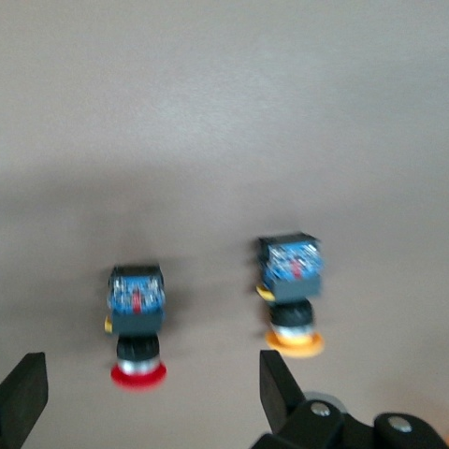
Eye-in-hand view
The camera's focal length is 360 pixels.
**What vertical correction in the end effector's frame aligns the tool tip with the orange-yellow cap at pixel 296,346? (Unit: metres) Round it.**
0.03m down

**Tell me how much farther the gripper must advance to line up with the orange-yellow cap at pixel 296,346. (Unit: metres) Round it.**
0.07m

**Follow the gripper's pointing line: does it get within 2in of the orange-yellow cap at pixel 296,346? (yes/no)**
no

